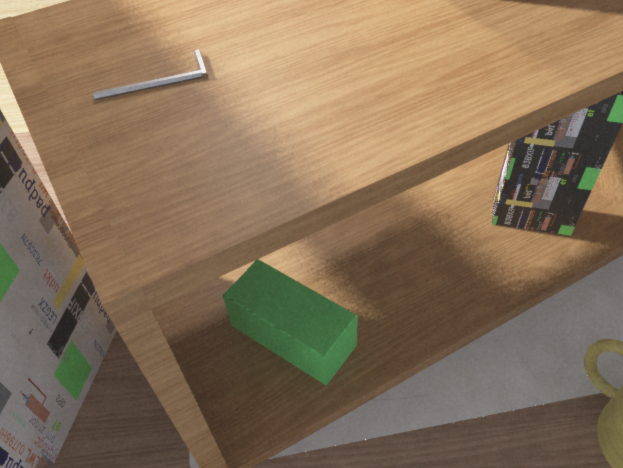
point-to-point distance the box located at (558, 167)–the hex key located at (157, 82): 36.3 centimetres.
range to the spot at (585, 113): 49.1 centimetres.
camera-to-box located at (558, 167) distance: 54.0 centimetres.
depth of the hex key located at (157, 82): 36.2 centimetres.
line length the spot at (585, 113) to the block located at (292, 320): 29.6 centimetres.
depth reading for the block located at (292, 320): 49.5 centimetres.
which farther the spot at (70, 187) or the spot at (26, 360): The spot at (26, 360).
